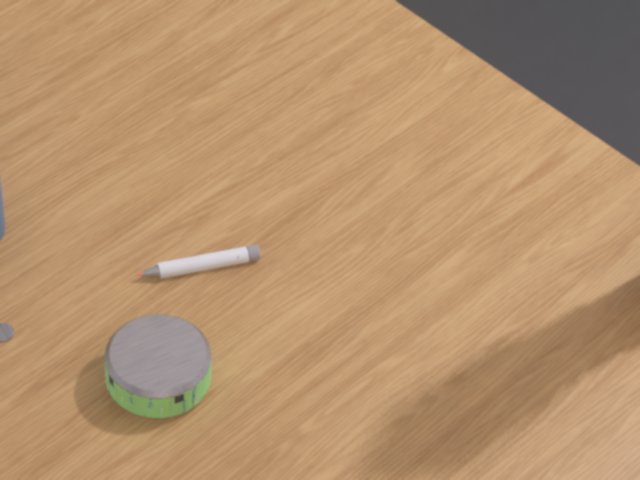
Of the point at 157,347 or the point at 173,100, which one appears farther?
the point at 173,100

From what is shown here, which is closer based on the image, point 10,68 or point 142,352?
point 142,352

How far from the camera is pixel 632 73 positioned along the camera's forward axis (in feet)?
9.408

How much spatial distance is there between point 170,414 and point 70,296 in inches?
6.06

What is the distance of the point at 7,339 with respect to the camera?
1.475 metres

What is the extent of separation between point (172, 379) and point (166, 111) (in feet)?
1.115

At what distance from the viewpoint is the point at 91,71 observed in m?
1.697

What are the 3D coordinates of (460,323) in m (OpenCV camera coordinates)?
(0.118, 0.070, 1.518)

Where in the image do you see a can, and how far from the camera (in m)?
(158, 366), 1.424 m

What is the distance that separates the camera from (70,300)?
150.9 cm

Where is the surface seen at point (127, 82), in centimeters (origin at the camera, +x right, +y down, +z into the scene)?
(-18.0, -14.8, 169.0)

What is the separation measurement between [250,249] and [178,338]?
5.19 inches

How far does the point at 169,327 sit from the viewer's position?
1451 mm

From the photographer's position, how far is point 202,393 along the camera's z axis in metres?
1.438

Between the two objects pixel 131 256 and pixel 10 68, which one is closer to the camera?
pixel 131 256

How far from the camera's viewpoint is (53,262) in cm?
153.6

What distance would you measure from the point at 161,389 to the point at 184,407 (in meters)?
0.030

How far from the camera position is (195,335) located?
4.749 feet
